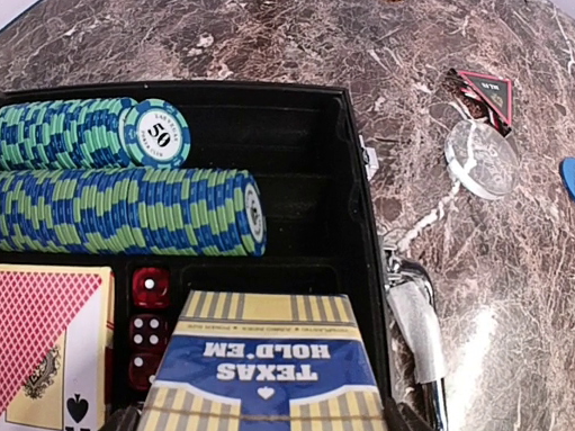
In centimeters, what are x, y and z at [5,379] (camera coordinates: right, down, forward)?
(-11.9, 7.0, 12.2)

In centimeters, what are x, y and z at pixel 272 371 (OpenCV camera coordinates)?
(-0.4, 4.5, 10.6)

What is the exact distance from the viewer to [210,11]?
273mm

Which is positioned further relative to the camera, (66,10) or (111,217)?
(66,10)

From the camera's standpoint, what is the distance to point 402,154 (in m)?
0.239

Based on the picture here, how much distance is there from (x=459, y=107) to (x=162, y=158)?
8.66 inches

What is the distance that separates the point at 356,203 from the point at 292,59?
0.446 feet

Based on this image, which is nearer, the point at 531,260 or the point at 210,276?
the point at 210,276

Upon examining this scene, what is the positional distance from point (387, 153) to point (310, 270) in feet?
0.344

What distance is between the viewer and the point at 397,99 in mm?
261

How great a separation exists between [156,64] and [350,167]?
6.08 inches

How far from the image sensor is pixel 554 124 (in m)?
0.292

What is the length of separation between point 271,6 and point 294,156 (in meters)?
0.158

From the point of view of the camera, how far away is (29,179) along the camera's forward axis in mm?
144

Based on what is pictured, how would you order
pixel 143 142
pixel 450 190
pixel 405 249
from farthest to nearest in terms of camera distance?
1. pixel 450 190
2. pixel 405 249
3. pixel 143 142

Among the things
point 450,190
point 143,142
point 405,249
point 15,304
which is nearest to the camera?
point 15,304

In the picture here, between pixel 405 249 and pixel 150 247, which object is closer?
pixel 150 247

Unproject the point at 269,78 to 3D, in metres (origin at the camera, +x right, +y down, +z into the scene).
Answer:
(-0.011, -0.092, 0.249)

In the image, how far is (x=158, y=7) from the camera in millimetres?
269

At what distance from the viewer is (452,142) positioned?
244 mm

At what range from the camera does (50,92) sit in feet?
0.582

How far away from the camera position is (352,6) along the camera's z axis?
0.306 metres

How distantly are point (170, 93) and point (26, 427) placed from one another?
0.177 metres
